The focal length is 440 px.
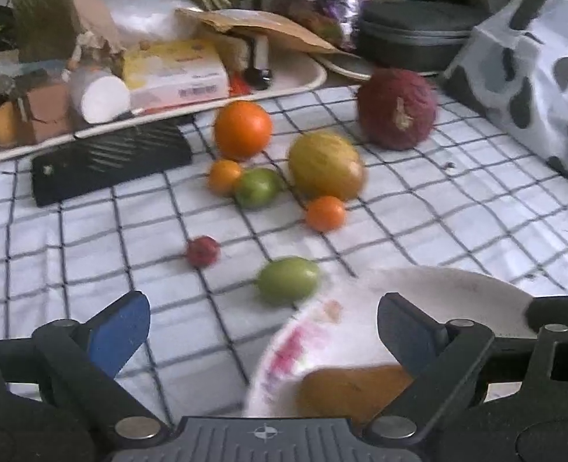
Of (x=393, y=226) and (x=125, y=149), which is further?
(x=125, y=149)

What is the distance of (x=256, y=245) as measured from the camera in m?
0.307

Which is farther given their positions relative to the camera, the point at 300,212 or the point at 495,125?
the point at 495,125

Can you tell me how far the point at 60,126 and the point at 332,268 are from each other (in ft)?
0.951

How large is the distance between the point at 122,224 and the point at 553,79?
1.571ft

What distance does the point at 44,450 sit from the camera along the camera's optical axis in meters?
0.050

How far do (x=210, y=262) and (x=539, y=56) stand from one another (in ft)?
1.412

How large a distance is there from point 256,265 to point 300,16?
37.3 centimetres

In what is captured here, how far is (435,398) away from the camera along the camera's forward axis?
0.221 ft

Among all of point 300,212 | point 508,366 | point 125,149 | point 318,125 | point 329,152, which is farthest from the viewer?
point 318,125

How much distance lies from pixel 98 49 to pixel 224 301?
0.302 meters

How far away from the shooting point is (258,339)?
25.2 cm

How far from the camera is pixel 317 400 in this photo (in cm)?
19.1

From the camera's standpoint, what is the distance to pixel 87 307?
0.259 m

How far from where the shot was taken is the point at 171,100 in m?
0.429

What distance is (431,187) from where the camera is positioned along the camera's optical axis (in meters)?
0.361

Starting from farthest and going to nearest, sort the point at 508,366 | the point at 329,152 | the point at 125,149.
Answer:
1. the point at 125,149
2. the point at 329,152
3. the point at 508,366

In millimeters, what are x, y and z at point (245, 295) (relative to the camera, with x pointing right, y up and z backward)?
(-25, -41, -276)

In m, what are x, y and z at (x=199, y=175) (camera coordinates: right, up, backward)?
(-0.072, 0.047, -0.363)

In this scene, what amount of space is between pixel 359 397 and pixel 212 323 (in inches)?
4.27

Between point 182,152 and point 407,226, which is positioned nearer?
point 407,226

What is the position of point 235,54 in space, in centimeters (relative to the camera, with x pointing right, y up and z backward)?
(-5.7, 21.0, -48.6)

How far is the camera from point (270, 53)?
1.725 ft
